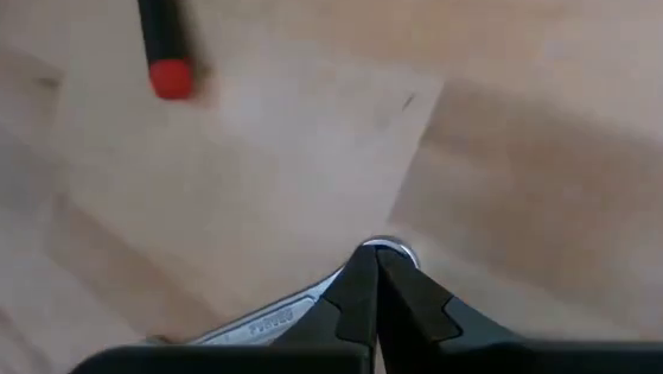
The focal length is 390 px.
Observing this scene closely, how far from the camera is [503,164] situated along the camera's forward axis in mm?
91

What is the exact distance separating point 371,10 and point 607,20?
56 mm

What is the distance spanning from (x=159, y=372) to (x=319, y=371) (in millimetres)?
15

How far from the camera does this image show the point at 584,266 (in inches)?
3.27

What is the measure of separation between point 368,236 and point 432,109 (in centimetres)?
3.7

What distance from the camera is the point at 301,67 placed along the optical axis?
0.376ft

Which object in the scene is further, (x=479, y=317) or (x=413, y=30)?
(x=413, y=30)

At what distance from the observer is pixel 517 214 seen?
3.51 inches

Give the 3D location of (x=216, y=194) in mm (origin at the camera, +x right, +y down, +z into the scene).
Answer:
(-37, 2, 126)

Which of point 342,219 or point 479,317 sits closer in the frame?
point 479,317

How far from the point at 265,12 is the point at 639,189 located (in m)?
0.110

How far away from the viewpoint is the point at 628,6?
82 mm

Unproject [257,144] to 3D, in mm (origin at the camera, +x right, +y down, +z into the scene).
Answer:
(-23, -13, 120)

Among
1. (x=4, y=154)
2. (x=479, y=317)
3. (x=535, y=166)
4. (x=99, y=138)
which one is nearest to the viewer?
(x=479, y=317)

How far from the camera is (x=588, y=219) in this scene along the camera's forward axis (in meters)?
0.083

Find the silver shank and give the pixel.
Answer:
(257, 328)

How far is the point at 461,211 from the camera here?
9.4 centimetres

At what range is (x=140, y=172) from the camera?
141mm
